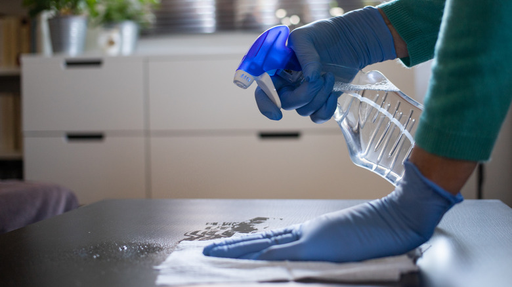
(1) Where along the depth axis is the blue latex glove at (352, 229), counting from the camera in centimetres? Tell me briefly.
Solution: That's 61cm.
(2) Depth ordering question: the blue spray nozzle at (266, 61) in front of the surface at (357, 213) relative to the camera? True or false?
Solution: False
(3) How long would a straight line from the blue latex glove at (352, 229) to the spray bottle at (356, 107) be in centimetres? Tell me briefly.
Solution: That's roughly 23cm.
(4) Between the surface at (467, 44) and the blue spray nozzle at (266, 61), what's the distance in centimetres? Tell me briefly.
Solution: Close to 21cm.
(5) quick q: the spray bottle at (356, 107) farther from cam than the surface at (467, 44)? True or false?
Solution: True
